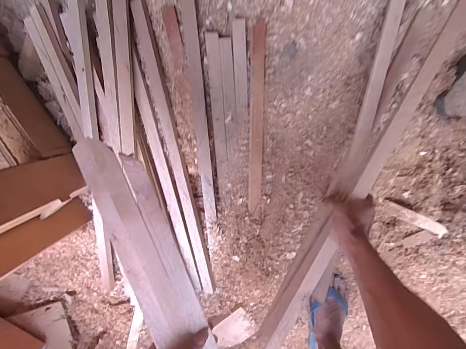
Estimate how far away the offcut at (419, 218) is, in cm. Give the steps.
Endpoints: (383, 203), (446, 234)
Physical size ≈ 16.5 cm
Size in the image = √((446 - 383)² + (234 - 203)²) = 70 px
Focal length ≈ 270 px
Distance = focal length · physical size / size in the image = 270 · 16.5 / 70 = 63.6 cm
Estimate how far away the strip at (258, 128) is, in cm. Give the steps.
Endpoints: (259, 19), (254, 213)
Physical size ≈ 40.6 cm
Size in the image = √((259 - 254)² + (213 - 19)²) = 194 px
Distance = focal length · physical size / size in the image = 270 · 40.6 / 194 = 56.5 cm
